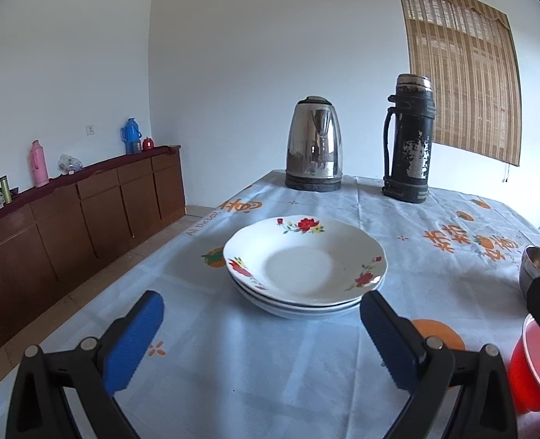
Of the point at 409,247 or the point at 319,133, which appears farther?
the point at 319,133

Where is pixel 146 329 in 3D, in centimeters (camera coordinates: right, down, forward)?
(-5.3, 4.8, 8.5)

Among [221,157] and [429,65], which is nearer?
[429,65]

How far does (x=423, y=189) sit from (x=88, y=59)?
8.668 ft

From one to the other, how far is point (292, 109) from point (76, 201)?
5.943ft

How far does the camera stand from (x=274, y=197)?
0.558 meters

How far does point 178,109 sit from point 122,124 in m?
0.621

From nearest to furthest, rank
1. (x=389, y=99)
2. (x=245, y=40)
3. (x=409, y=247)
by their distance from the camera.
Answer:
(x=409, y=247) < (x=389, y=99) < (x=245, y=40)

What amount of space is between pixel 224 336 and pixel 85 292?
176.0 cm

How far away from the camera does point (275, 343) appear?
189 mm

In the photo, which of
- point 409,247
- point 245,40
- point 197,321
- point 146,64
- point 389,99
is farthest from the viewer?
point 146,64

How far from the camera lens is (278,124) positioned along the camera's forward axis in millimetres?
1878

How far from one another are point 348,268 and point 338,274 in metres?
0.014

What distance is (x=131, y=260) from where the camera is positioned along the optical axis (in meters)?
1.740

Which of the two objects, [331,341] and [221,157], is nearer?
[331,341]

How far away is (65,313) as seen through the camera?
107.3 cm

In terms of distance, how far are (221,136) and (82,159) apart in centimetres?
135.7

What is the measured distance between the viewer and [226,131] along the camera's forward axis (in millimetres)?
2064

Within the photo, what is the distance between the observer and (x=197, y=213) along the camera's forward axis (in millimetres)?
2535

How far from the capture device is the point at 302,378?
15.5 centimetres

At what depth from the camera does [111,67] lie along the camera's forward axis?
1.620 metres

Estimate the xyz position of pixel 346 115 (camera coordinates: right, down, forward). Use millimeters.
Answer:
(595, -805, 1656)

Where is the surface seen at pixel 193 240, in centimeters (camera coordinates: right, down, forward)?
(-12.0, 3.3, 36.0)
